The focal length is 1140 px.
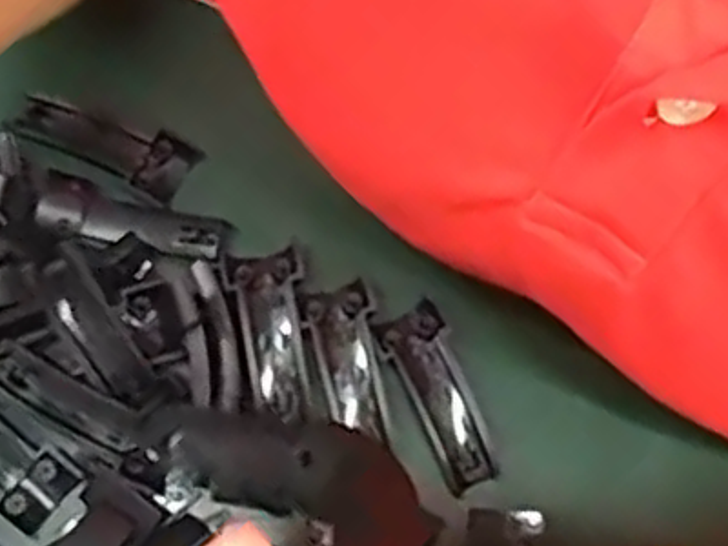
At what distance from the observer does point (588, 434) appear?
366 millimetres

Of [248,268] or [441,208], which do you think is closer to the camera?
[441,208]

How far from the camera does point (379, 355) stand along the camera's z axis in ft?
1.178

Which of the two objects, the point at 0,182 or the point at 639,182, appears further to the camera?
the point at 0,182

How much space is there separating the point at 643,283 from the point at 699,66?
0.176 feet

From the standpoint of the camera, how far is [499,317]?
1.220 feet

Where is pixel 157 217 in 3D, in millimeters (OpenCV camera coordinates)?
(-67, -18, 367)

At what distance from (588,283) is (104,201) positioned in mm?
174

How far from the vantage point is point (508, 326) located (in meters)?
0.372

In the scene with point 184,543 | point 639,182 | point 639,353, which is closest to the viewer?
point 639,182

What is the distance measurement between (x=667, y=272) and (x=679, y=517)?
0.133 m

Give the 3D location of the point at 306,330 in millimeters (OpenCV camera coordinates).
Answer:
(-18, 18, 358)

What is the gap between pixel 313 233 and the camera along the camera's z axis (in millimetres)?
377

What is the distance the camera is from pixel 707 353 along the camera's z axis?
0.842 feet

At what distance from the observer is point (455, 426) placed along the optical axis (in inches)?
14.17

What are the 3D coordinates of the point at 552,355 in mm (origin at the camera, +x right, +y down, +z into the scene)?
(62, 27, 373)

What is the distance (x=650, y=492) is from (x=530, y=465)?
3.9cm

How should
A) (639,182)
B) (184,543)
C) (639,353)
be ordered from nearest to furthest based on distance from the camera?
(639,182) → (639,353) → (184,543)

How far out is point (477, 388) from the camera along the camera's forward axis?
364 millimetres

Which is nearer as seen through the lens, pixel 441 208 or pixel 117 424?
pixel 441 208

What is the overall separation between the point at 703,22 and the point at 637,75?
17 millimetres

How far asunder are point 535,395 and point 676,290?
4.81 inches

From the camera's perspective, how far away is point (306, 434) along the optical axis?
0.278m
